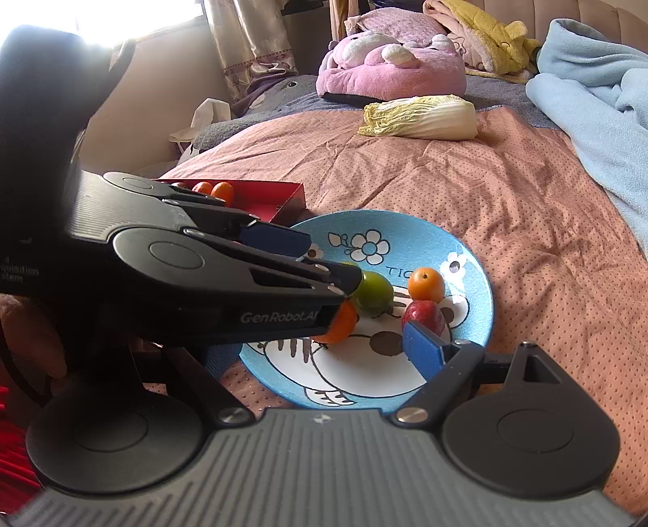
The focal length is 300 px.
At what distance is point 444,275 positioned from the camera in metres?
0.250

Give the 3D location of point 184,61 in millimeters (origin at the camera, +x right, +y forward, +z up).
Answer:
(-717, 1217, 999)

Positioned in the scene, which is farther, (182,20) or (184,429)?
(182,20)

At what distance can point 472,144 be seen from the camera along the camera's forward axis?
40.1 cm

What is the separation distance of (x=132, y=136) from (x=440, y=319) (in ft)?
4.798

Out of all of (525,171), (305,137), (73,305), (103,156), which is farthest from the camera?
(103,156)

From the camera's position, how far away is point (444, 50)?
1.884ft

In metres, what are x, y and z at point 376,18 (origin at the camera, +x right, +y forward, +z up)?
(0.231, 1.010, 1.029)

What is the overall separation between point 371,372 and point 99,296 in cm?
17.4

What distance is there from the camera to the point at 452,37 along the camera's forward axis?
2.954ft

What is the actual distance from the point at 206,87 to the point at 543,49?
155.4 cm

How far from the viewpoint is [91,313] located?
0.071m

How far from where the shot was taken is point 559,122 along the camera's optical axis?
38.8 cm

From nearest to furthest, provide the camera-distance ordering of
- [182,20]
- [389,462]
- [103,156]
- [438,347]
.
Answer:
[389,462] → [438,347] → [103,156] → [182,20]

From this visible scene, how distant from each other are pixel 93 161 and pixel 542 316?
1486mm

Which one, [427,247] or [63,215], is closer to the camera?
[63,215]

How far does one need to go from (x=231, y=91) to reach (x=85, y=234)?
1733 millimetres

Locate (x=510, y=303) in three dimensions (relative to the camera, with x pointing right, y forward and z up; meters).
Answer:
(0.146, 0.203, -0.038)

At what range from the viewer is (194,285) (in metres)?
0.074

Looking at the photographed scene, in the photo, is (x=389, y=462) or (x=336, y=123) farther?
(x=336, y=123)

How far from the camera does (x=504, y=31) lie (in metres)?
0.739

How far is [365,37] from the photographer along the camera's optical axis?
0.598 metres
